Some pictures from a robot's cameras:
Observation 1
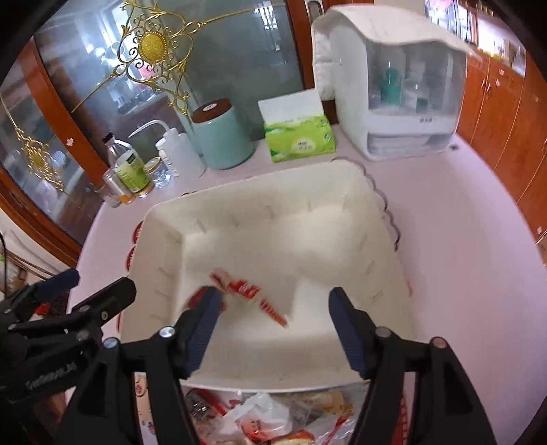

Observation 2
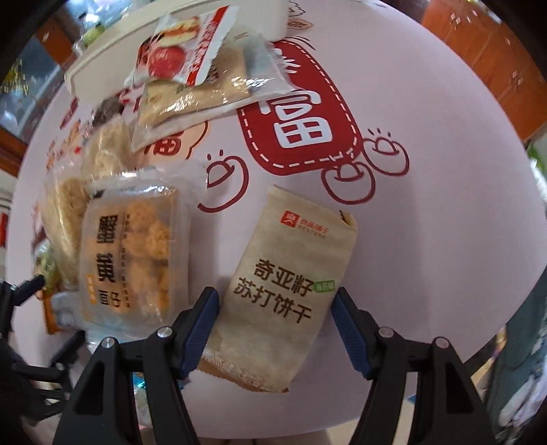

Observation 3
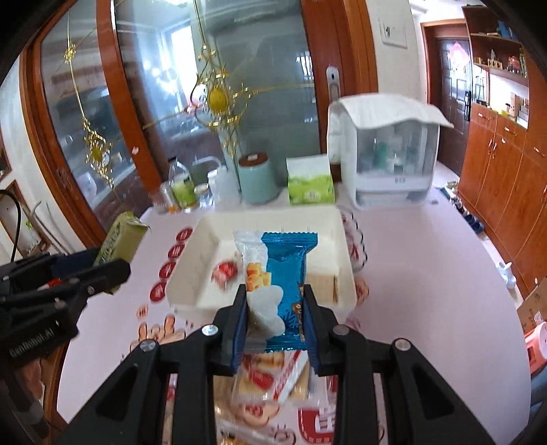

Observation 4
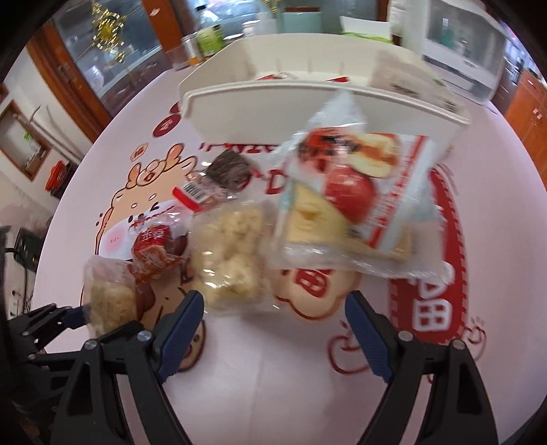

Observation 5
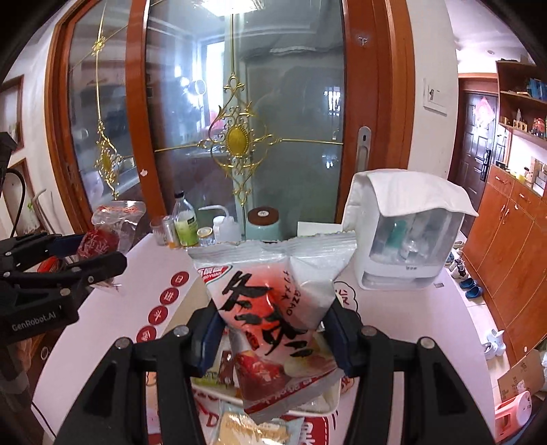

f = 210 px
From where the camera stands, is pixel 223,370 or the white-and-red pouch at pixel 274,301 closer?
the white-and-red pouch at pixel 274,301
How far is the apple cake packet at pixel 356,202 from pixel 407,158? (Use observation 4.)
5.1 cm
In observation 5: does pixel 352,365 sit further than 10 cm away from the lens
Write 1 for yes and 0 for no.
0
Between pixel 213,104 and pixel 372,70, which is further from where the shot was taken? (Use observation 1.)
pixel 213,104
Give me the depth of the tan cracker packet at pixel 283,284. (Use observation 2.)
11.1 cm
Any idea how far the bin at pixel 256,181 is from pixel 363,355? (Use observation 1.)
24.2 cm
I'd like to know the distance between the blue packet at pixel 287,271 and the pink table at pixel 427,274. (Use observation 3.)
40.1 cm
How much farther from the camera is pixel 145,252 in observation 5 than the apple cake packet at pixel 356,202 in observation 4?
52.5 cm
